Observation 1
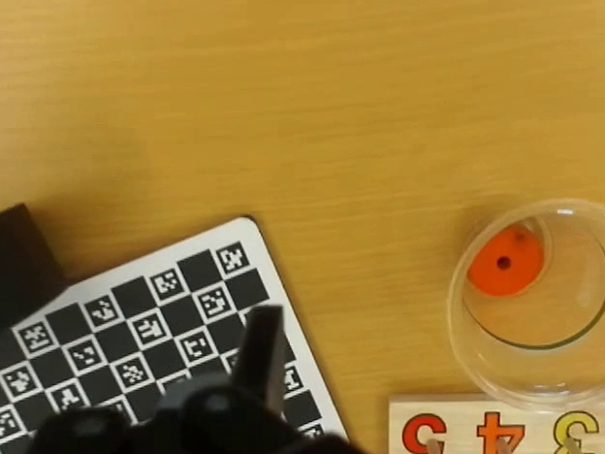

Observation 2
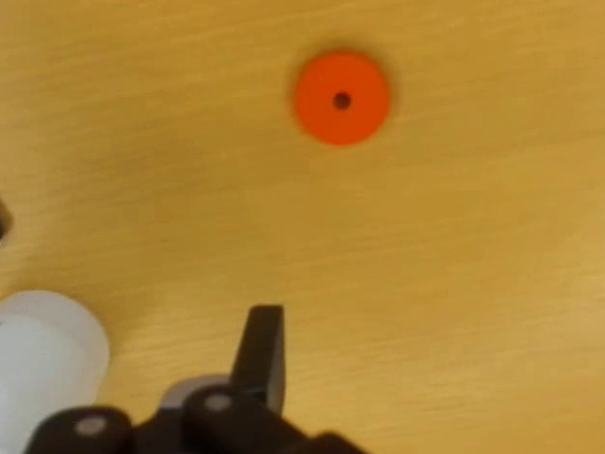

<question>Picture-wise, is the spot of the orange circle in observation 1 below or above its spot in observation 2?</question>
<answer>below</answer>
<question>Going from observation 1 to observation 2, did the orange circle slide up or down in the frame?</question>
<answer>up</answer>
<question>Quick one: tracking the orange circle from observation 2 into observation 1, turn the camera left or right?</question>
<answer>right</answer>
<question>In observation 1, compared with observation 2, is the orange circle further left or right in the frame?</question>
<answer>right</answer>
